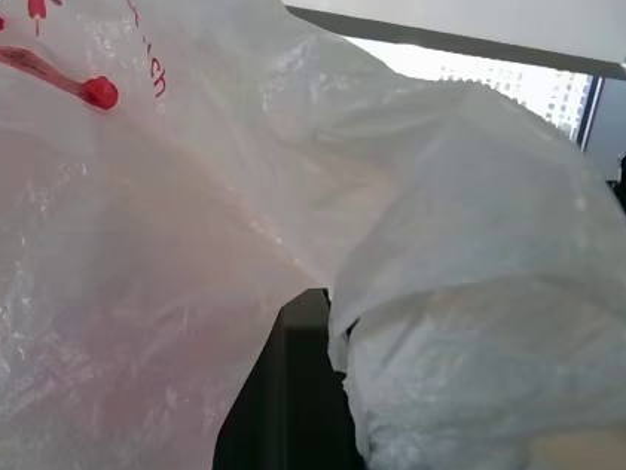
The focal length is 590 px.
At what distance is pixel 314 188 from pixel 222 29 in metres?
0.046

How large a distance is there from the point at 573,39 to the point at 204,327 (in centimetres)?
97.9

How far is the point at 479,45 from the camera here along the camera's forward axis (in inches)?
36.07

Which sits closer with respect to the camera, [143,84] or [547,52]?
[143,84]

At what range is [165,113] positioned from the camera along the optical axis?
0.494 ft

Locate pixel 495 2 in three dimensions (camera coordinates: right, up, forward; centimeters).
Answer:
(27.0, 34.5, 89.9)

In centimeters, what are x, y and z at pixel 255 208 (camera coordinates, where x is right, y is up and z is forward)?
(-1.3, 0.6, 13.5)

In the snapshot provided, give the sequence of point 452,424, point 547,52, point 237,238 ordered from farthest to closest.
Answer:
point 547,52
point 237,238
point 452,424

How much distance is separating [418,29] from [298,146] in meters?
0.837

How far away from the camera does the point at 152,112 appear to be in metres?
0.153

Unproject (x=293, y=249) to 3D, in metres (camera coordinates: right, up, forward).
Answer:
(-0.004, -0.003, 0.125)

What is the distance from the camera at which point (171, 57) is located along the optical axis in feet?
0.481

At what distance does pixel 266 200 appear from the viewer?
0.421 feet

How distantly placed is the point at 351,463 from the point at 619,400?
29mm

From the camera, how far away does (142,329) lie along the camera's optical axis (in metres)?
0.120

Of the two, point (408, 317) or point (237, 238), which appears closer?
point (408, 317)

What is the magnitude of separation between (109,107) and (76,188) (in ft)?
0.095

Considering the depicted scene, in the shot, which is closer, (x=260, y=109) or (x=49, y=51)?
(x=260, y=109)

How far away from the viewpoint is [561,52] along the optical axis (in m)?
0.943

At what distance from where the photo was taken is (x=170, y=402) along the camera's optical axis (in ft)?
0.364

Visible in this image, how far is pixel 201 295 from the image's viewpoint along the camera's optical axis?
0.410ft

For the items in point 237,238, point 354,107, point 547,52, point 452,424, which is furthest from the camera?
point 547,52

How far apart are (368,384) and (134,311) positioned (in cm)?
7.4
